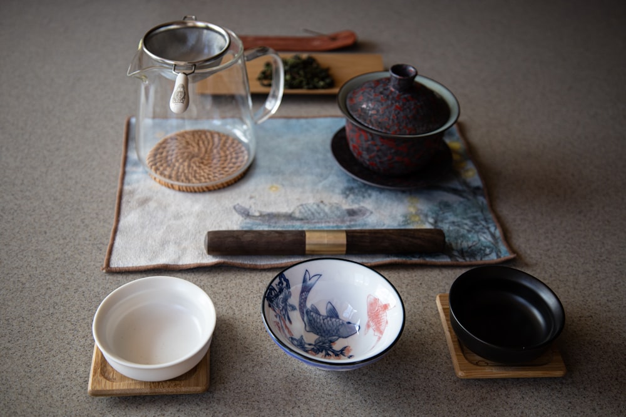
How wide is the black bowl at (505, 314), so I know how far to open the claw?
My estimate is 2.8 in.

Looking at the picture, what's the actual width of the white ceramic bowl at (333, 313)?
roughly 3.3 in

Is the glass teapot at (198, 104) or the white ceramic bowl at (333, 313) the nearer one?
Should be the white ceramic bowl.

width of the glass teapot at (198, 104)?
Around 5.0 in across.

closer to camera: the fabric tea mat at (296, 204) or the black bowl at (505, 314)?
Going with the black bowl.

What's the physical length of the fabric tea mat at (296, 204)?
Estimated 10.3 in.

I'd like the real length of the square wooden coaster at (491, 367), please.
Around 2.8 in long.

